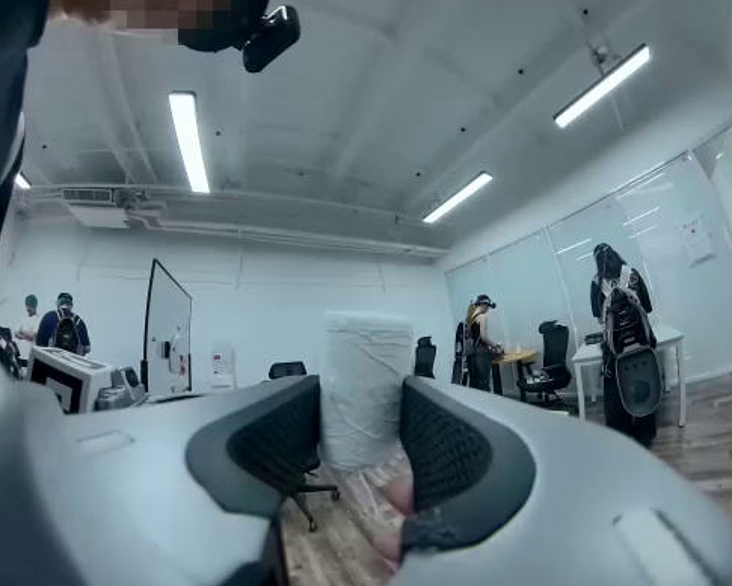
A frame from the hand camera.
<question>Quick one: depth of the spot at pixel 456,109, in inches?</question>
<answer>81.9 in</answer>
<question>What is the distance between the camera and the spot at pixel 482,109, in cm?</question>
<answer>204.3 cm</answer>
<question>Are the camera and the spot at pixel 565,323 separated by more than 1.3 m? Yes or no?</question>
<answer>yes</answer>
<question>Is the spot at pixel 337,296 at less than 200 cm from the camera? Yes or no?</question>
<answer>no</answer>
